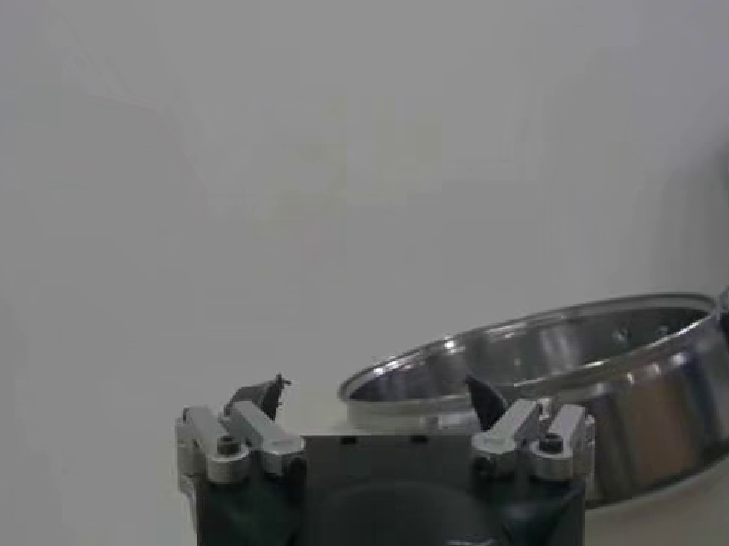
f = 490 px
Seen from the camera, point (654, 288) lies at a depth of eight hundred ninety-nine millimetres.
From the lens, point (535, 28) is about eight hundred sixty-nine millimetres away.
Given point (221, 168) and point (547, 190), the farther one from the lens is point (547, 190).
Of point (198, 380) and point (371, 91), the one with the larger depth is point (371, 91).
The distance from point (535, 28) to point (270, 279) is six hundred forty millimetres.
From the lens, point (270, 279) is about six hundred eighty millimetres away.
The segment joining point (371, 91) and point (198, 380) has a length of four hundred ninety-two millimetres.
